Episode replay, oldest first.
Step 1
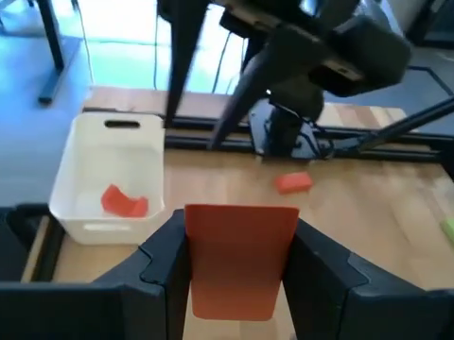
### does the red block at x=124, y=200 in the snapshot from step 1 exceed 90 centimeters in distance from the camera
No.

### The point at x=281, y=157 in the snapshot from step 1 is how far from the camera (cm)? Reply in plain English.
The camera sees the point at x=281, y=157 in the snapshot from step 1 at a depth of 55.7 centimeters.

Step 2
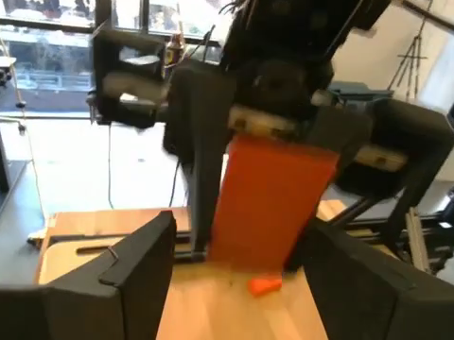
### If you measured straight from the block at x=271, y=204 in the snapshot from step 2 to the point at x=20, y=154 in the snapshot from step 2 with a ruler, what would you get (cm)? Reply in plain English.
The actual distance between the block at x=271, y=204 in the snapshot from step 2 and the point at x=20, y=154 in the snapshot from step 2 is close to 285.9 centimeters.

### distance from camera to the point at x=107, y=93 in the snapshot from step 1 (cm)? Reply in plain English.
The distance between the camera and the point at x=107, y=93 in the snapshot from step 1 comes out to 60.0 centimeters.

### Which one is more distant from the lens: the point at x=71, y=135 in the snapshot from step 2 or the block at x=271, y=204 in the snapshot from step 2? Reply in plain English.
Depth comparison of the point at x=71, y=135 in the snapshot from step 2 and the block at x=271, y=204 in the snapshot from step 2: the farther is the point at x=71, y=135 in the snapshot from step 2.

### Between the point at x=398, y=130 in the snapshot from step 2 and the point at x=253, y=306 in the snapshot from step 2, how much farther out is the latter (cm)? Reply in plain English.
Relative to the point at x=398, y=130 in the snapshot from step 2, the point at x=253, y=306 in the snapshot from step 2 is further back by 36.5 centimeters.

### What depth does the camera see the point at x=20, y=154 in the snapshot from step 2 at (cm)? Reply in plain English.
The point at x=20, y=154 in the snapshot from step 2 has a depth from the camera of 238.8 centimeters.

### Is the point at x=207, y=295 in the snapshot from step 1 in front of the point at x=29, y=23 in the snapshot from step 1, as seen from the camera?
Yes.

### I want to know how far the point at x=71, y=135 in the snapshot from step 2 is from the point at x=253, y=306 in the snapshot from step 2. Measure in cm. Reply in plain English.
The real-world distance between the point at x=71, y=135 in the snapshot from step 2 and the point at x=253, y=306 in the snapshot from step 2 is approximately 287.1 centimeters.

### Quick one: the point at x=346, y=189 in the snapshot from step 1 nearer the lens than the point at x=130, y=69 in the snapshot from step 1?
Yes.

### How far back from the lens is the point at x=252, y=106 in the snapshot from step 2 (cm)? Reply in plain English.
Seen from the camera, the point at x=252, y=106 in the snapshot from step 2 lies at a depth of 17.5 centimeters.

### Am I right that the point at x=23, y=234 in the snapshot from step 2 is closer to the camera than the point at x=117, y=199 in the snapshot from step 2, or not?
Yes.

